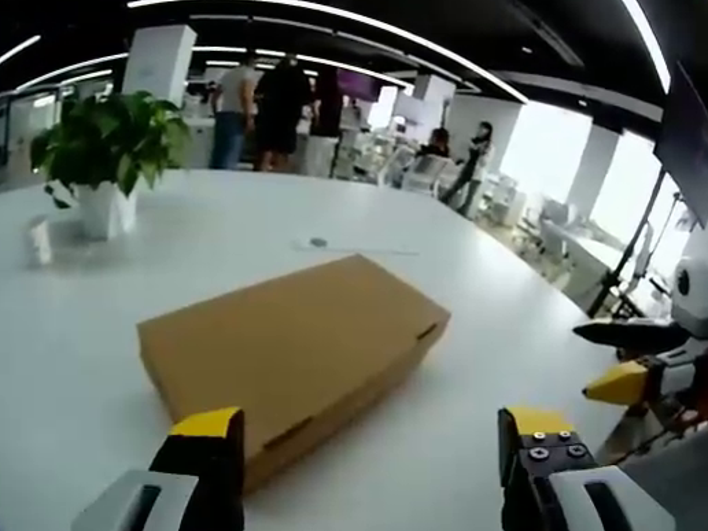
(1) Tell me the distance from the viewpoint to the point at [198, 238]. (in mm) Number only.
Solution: 521
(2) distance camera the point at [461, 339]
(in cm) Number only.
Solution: 43.0
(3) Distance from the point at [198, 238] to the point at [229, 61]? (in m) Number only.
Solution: 6.597
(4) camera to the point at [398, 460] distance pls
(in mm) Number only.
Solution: 238
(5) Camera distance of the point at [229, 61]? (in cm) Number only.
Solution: 475.7
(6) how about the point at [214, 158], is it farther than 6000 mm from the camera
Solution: Nope.
